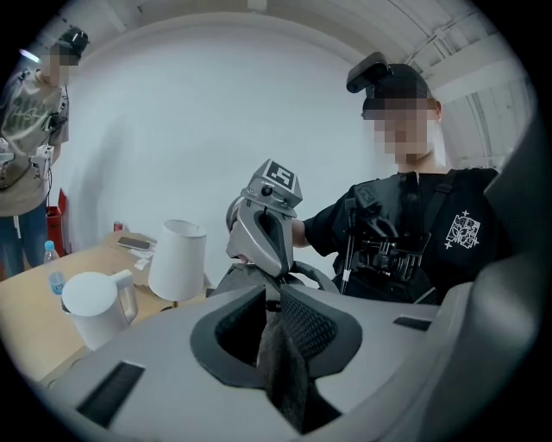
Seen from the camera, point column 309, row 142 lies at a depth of sixty-nine centimetres.
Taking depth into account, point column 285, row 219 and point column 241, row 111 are seventy-four centimetres apart.
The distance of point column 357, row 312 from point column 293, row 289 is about five centimetres.
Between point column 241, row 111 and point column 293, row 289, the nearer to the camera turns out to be point column 293, row 289.
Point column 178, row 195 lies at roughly fifty-nine centimetres from the camera.
